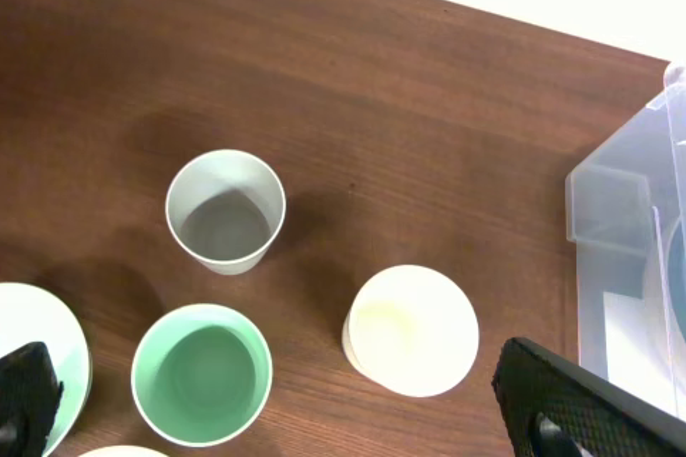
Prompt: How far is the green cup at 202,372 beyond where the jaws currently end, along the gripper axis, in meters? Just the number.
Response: 0.173

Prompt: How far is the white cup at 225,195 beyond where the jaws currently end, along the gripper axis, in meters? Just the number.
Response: 0.255

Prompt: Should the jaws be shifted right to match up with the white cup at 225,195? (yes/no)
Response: No

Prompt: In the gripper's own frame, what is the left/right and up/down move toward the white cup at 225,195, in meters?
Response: left: 0.044, down: 0.082

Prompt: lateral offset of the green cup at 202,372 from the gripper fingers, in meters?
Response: left: 0.057

